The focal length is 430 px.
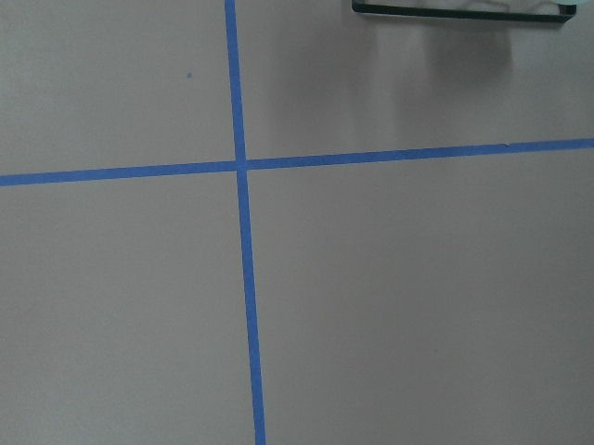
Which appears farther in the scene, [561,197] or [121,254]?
[561,197]

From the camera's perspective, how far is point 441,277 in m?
0.428

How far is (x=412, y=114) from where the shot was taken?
431 mm

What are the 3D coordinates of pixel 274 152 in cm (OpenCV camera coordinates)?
(-2.2, -7.0, 42.2)

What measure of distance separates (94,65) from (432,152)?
34.2cm

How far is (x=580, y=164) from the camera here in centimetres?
44.0

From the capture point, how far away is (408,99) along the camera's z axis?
1.414 feet

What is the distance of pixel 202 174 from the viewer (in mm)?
417

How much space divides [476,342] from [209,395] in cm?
26.7

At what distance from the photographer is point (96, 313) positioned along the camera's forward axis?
408 mm

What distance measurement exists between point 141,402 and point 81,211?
0.624 ft

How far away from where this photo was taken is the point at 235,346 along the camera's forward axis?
16.31 inches

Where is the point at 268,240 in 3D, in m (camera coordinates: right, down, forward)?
(-0.028, 0.016, 0.419)

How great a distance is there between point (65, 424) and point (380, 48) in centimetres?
47.4

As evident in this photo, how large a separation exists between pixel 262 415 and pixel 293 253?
0.521 ft

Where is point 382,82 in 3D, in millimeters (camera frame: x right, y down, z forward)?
(86, -142, 430)

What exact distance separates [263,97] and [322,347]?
0.251 meters

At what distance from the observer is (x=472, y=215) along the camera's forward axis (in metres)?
0.432

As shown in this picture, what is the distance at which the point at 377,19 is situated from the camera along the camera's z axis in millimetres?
431
